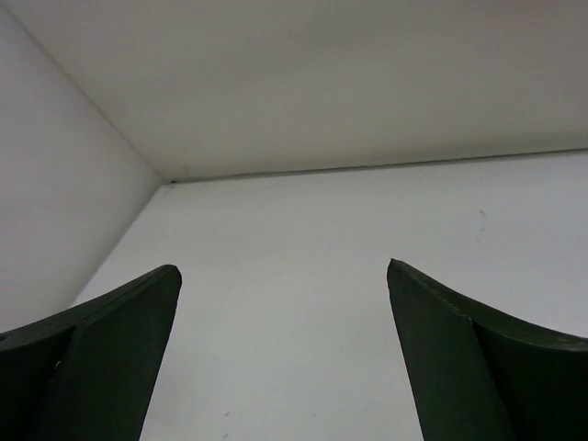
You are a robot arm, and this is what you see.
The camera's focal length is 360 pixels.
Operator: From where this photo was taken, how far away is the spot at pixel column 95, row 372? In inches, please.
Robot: about 3.4 in
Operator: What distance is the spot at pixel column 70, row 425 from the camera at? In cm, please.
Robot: about 7.8 cm
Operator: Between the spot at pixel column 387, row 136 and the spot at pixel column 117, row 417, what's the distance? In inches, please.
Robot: about 25.6 in
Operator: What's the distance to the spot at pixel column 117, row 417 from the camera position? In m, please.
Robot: about 0.097 m
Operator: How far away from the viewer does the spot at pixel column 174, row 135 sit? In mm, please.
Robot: about 887 mm
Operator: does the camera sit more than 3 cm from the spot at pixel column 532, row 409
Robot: yes
